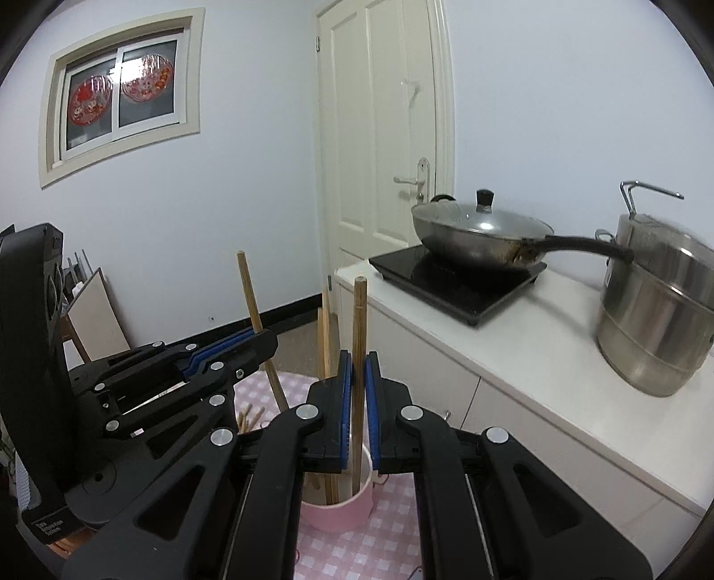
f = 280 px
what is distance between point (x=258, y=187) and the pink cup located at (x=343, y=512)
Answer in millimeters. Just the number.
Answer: 1564
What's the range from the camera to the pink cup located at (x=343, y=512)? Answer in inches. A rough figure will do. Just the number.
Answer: 7
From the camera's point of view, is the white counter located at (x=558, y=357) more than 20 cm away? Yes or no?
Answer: yes
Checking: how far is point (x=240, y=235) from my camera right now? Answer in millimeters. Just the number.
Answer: 1476
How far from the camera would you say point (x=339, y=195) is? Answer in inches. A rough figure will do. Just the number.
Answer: 57
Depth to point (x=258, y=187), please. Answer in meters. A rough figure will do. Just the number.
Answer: 1.42
